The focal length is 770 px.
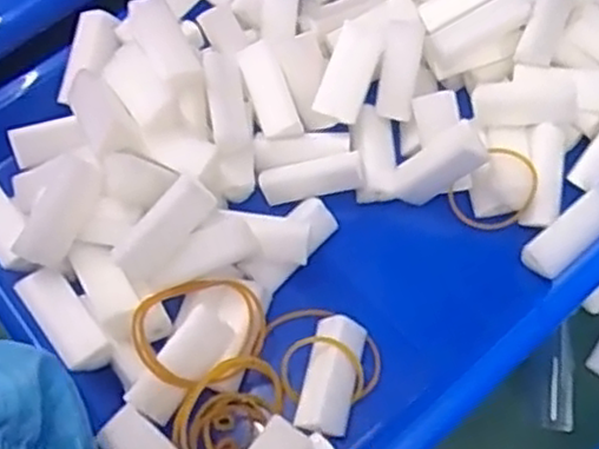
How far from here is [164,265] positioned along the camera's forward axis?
0.319m

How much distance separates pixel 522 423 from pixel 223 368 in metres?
0.124

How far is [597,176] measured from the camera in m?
0.341

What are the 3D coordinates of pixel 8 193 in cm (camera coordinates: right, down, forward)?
(-12.9, -1.4, 35.0)

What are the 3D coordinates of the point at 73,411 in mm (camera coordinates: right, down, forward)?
(-73, 60, 259)

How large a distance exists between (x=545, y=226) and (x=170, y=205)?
0.159 meters

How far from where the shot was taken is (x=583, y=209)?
329mm

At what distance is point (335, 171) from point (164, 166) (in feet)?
0.244

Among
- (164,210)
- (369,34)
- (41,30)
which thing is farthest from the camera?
(41,30)

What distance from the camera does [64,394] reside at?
25.6 cm

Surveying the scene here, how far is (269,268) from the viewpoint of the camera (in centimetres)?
32.9

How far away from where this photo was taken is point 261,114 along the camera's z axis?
362mm

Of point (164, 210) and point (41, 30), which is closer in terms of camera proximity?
point (164, 210)

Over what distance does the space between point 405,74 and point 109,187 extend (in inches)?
5.46

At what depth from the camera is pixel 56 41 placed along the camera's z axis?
36.8 cm

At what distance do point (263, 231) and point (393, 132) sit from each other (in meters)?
0.080

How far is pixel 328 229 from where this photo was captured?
0.342 meters

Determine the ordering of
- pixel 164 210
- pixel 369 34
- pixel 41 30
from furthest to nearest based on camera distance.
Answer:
pixel 41 30, pixel 369 34, pixel 164 210

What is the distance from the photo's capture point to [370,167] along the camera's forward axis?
343 mm

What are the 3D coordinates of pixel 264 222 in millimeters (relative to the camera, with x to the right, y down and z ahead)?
(-15, -1, 327)

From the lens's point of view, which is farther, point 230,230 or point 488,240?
point 488,240

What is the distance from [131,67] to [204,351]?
0.413ft

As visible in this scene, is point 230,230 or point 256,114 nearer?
point 230,230
